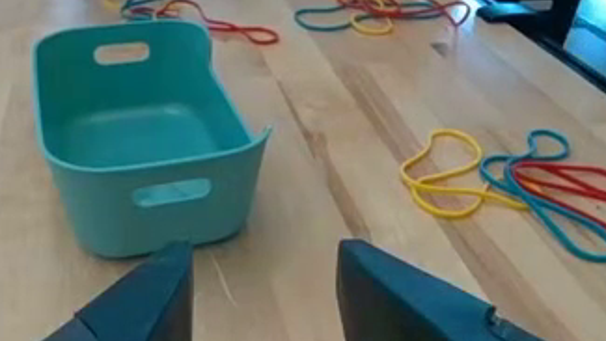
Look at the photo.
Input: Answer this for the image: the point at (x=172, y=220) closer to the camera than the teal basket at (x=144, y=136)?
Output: yes
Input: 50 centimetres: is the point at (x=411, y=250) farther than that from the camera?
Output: no
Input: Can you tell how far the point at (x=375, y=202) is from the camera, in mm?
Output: 333 millimetres
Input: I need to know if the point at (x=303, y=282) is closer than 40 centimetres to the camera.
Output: yes
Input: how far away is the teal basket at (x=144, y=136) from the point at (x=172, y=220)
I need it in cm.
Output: 11.0 centimetres
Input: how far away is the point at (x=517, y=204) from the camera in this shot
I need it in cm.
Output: 34.2 centimetres
